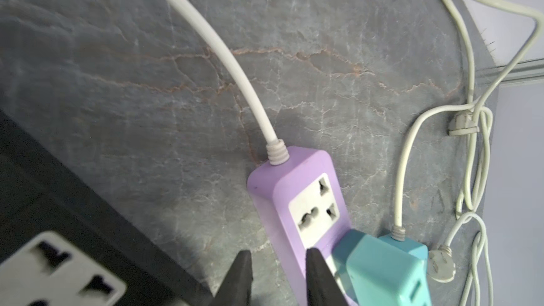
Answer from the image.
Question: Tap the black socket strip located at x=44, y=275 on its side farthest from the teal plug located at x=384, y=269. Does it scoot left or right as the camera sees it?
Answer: Right

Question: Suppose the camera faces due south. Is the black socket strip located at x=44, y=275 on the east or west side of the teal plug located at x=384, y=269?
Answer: East

